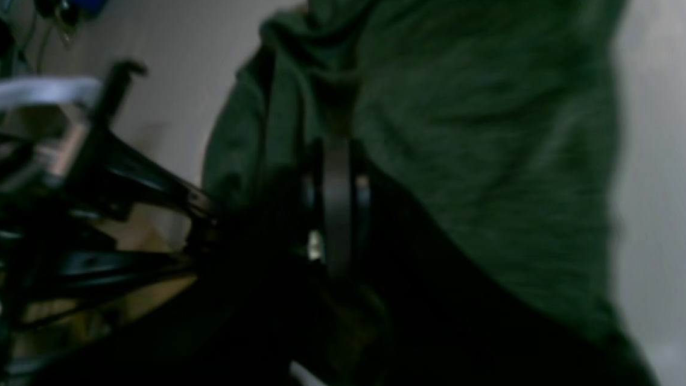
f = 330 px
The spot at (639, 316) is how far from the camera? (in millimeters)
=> 111 mm
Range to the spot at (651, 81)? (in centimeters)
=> 12.0 cm
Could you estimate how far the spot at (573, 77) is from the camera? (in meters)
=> 0.133 m
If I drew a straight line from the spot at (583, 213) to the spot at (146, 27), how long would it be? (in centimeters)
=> 41.8 cm
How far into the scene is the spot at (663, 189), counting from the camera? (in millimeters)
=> 112 mm
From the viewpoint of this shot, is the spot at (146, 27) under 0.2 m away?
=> No
